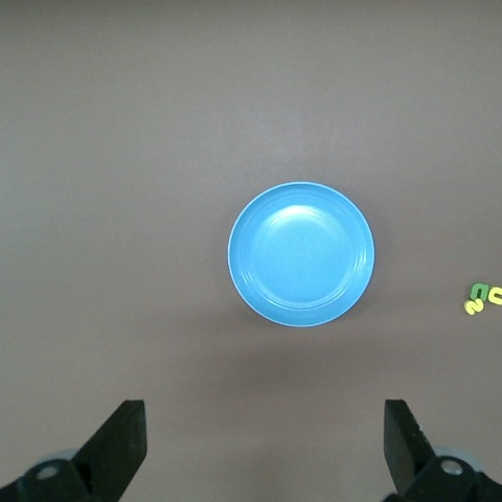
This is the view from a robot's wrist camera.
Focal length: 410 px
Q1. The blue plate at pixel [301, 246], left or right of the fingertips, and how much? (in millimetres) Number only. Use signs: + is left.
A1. -23

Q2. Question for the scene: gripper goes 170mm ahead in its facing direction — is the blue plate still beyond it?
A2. Yes

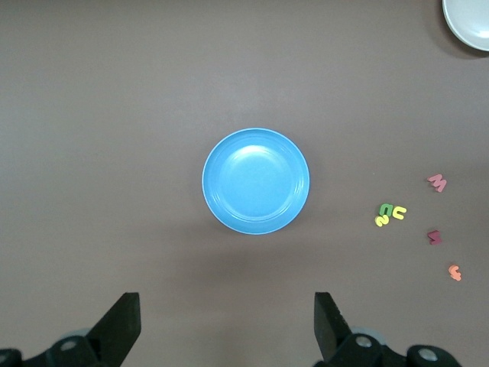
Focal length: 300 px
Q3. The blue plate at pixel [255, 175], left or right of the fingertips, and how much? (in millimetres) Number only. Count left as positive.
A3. -26

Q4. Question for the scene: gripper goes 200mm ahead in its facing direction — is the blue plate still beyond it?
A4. Yes

